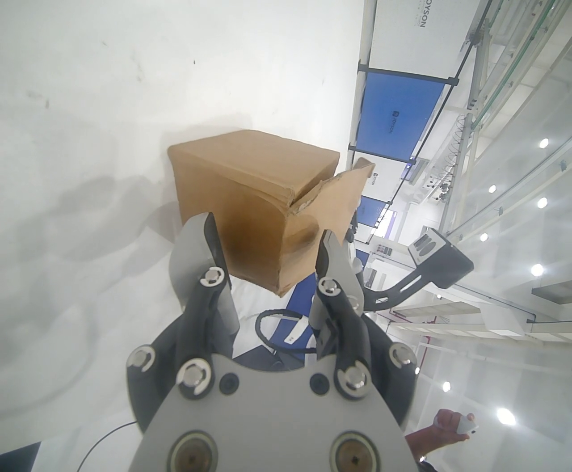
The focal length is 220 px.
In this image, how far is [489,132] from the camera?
15.806 feet

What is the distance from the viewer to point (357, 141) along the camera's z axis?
3.850 m

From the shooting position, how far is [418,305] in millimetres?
7021

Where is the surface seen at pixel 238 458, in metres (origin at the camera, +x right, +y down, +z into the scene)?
(-0.010, 0.055, 0.050)

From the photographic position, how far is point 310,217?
12.6 cm

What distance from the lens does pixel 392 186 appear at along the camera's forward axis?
172.91 inches

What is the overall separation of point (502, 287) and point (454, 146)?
393.3 centimetres

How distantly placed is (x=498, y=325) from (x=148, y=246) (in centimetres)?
802.6

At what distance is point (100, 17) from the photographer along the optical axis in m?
0.070

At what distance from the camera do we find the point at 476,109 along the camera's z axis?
4.506 meters

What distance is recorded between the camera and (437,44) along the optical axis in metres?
2.067

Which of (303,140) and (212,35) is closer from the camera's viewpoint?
(212,35)

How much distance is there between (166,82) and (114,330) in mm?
148

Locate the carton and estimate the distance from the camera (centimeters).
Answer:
(249, 211), 11.2 centimeters

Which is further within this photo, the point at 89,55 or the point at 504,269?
the point at 504,269

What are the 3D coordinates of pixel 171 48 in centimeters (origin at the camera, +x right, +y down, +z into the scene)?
(-5.3, -9.2, 9.9)

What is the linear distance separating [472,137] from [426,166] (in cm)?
115.0
